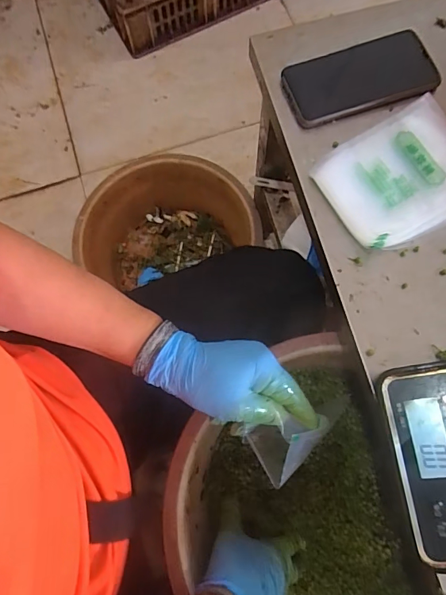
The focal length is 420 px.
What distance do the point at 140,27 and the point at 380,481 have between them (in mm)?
1111

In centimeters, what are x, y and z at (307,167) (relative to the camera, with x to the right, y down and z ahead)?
(8.5, -13.1, 43.5)

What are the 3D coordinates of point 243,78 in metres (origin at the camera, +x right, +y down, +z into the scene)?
(0.050, -0.550, 1.087)

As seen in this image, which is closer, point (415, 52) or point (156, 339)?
point (156, 339)

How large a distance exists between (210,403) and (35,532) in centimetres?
15.1

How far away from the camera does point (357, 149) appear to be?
17.08 inches

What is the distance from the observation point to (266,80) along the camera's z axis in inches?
18.52

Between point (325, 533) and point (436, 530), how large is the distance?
22.4 centimetres

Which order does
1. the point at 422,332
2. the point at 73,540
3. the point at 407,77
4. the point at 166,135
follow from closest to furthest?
1. the point at 73,540
2. the point at 422,332
3. the point at 407,77
4. the point at 166,135

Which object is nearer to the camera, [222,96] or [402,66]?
[402,66]

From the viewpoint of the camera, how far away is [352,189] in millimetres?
416

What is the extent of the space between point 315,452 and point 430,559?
165 millimetres

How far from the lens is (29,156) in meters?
1.019

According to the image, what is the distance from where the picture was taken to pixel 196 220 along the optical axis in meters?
0.916

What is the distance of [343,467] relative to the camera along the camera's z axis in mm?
462

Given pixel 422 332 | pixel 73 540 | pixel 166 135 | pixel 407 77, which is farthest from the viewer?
pixel 166 135

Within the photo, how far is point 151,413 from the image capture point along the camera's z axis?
0.489 meters

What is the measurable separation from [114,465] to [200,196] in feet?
1.989

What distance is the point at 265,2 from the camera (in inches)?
44.19

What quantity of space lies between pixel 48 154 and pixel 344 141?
2.654 feet

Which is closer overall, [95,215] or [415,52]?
[415,52]

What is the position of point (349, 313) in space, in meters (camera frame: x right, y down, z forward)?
(0.116, 0.015, 0.391)

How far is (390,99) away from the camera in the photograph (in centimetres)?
45.9
